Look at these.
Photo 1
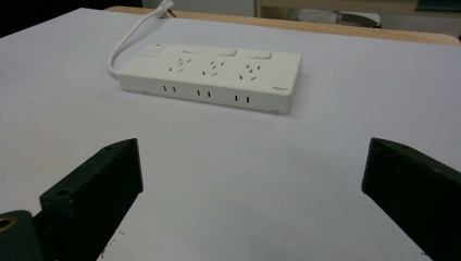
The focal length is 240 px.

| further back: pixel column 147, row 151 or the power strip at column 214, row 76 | the power strip at column 214, row 76 |
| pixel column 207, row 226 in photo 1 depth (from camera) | 162 mm |
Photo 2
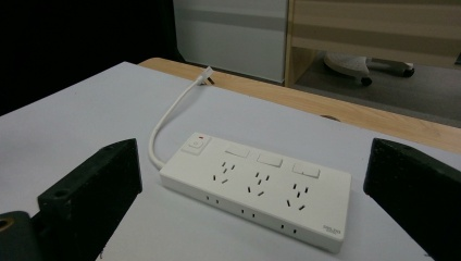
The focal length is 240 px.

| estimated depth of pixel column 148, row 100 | 476 mm |
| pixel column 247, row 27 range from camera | 1515 mm |
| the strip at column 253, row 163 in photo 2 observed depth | 289 mm |
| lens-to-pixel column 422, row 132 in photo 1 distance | 206 mm |
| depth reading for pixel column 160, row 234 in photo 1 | 160 mm |
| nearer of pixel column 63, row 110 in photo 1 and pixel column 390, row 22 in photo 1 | pixel column 63, row 110 in photo 1 |
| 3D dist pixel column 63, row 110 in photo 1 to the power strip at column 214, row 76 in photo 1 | 187 mm |
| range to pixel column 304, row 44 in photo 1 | 352 mm |
